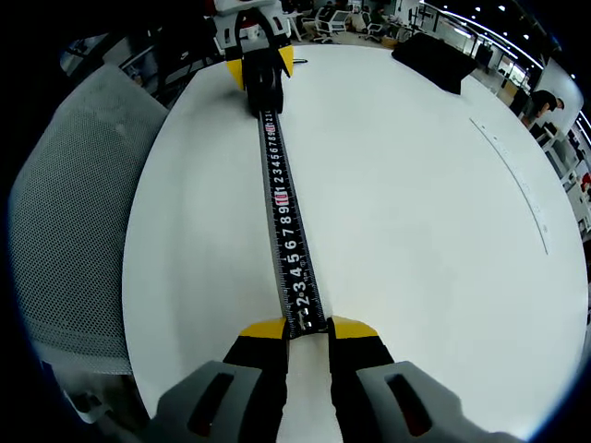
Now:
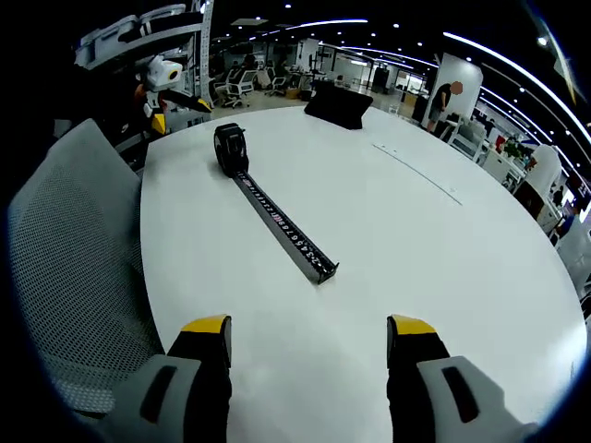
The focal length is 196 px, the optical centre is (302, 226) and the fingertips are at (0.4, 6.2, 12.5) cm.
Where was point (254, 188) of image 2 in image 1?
[275, 139]
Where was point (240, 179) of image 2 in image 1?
[264, 122]
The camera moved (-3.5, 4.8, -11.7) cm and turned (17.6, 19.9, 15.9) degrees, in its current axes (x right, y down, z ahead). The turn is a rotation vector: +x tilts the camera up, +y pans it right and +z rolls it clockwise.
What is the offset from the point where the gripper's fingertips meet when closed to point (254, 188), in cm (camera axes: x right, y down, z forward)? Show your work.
Match in image 1: (275, 139)
Lens distortion: small
With the camera's turn undone = (275, 139) rotated by (-17.6, -19.9, -15.9) degrees = (188, 218)
Shift in x = 188 - 254 = -66 px
Pixels from centre = 188 - 302 = -114 px
Depth = (focal length × move right - pixels from centre × move ahead) / shift = (196 × (-3.5) - (-114) × (-11.7)) / (-66) = (-686 - 1333.8) / (-66) = -2019.8 / (-66) = 30.6 cm
Right of the camera ≈ -7.7 cm
Down from the camera ≈ -6.1 cm
From the fingertips = (right, down, depth) - fingertips = (-7.7, -6.1, 30.6) - (0.4, 6.2, 12.5) = (-8.1, -12.3, 18.1) cm
Between the fingers? no
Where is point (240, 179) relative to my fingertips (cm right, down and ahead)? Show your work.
Match in image 1: (264, 122)
Lens distortion: large, but it has little effect on this depth
With the camera's turn undone = (264, 122) rotated by (-17.6, -19.9, -15.9) degrees = (172, 204)
Shift in x = 172 - 240 = -68 px
Pixels from centre = 172 - 302 = -130 px
Depth = (focal length × move right - pixels from centre × move ahead) / shift = (196 × (-3.5) - (-130) × (-11.7)) / (-68) = (-686 - 1521) / (-68) = -2207 / (-68) = 32.5 cm
Right of the camera ≈ -10.8 cm
Down from the camera ≈ -8.3 cm
From the fingertips = (right, down, depth) - fingertips = (-10.8, -8.3, 32.5) - (0.4, 6.2, 12.5) = (-11.2, -14.5, 20.0) cm
Between the fingers? no
